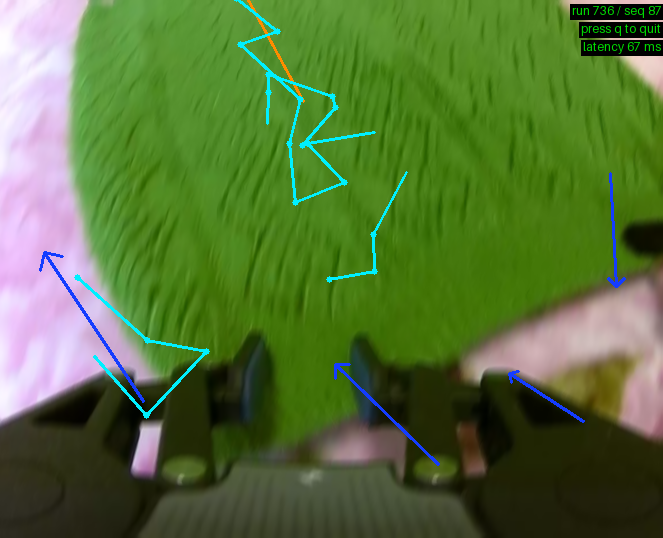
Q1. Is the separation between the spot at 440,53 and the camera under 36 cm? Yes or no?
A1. yes

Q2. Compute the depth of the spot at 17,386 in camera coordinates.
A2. 14.0 cm

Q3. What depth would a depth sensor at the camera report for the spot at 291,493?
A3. 5.7 cm

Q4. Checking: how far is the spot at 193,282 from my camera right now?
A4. 16.6 cm

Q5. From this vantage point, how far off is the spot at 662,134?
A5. 21.0 cm

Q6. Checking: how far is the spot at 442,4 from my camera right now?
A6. 27.3 cm

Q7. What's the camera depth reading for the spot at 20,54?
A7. 26.2 cm

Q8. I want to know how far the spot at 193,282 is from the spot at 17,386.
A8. 9.5 cm

